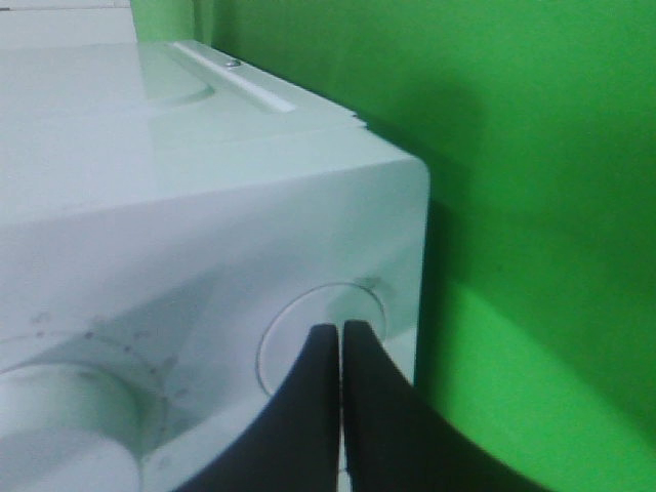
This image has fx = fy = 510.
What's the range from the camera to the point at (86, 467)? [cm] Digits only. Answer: 9.4
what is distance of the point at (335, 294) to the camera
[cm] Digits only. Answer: 12.3
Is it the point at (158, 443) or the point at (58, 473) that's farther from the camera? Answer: point at (158, 443)
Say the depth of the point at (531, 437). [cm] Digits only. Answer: 12.9
